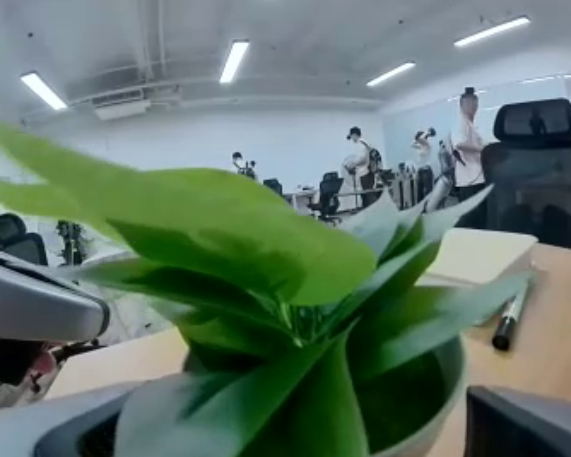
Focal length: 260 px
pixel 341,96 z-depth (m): 5.62
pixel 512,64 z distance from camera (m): 3.16
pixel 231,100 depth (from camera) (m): 4.97
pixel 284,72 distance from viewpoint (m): 5.24
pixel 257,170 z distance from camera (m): 5.55
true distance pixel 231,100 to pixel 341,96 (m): 2.46
